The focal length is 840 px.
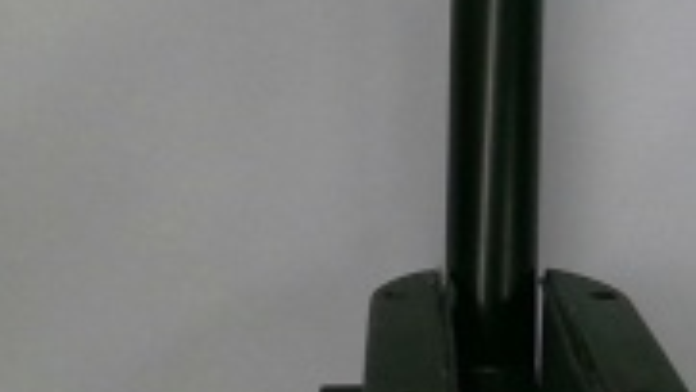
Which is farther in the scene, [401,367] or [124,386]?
[124,386]

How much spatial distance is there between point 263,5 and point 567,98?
51 millimetres

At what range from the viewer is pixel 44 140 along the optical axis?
142 mm

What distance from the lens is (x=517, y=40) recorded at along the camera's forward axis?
0.087 meters

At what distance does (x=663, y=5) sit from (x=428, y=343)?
0.238ft

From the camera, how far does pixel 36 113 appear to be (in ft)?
0.470

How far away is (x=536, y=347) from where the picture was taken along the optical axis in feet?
0.309

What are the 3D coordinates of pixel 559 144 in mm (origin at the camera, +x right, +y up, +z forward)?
(32, 8, 126)

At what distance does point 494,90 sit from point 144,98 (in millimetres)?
71

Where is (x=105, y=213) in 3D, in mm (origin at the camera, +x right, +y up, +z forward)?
(-38, -3, 137)

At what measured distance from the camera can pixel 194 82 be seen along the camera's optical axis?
0.456 feet

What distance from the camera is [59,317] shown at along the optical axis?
0.135 m

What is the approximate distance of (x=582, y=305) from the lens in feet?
0.292

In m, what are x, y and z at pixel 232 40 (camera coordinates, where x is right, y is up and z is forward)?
(-0.018, 0.025, 0.139)

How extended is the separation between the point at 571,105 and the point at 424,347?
5.7cm

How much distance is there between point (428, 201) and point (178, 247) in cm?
4.0

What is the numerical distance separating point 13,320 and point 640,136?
0.102 metres

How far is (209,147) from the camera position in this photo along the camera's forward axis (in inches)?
5.36

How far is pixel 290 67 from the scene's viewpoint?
13.6 centimetres
